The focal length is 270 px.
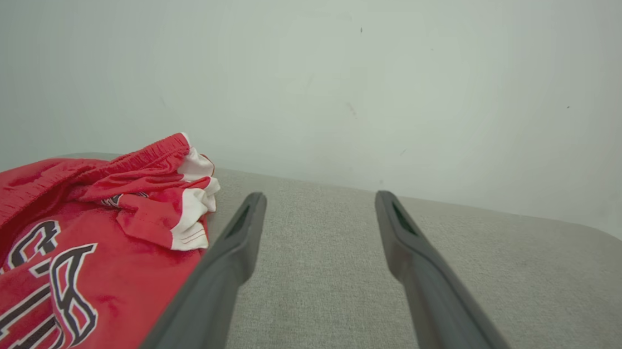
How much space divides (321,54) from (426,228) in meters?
0.337

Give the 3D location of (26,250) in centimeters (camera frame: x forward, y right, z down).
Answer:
(18.5, -19.8, 5.4)

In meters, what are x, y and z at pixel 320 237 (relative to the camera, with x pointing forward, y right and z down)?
(0.294, 0.010, 0.066)

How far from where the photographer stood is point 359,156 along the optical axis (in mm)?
572

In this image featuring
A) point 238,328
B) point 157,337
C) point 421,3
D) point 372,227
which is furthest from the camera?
point 421,3

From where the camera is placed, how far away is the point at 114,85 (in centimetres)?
45.4

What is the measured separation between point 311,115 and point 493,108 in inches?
14.97

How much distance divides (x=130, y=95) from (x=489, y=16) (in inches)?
26.10

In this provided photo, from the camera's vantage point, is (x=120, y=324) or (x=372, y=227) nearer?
(x=120, y=324)

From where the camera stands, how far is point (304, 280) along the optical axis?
0.239 metres

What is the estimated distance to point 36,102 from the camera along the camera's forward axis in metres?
0.447

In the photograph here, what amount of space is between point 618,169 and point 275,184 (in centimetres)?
85.8

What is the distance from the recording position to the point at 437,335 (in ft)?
0.191

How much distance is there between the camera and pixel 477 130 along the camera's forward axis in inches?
22.54

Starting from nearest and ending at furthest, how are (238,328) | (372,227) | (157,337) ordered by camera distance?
(157,337), (238,328), (372,227)

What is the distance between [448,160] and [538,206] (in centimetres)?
29.6

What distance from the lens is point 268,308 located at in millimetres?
211

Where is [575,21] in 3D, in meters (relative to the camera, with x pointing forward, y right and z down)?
(0.489, 0.516, -0.297)

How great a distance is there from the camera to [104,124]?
1.570 feet

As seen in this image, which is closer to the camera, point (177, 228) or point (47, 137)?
point (177, 228)

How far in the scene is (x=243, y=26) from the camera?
44.4 cm

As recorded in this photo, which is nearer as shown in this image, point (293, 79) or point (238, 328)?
point (238, 328)

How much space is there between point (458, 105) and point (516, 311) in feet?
1.349
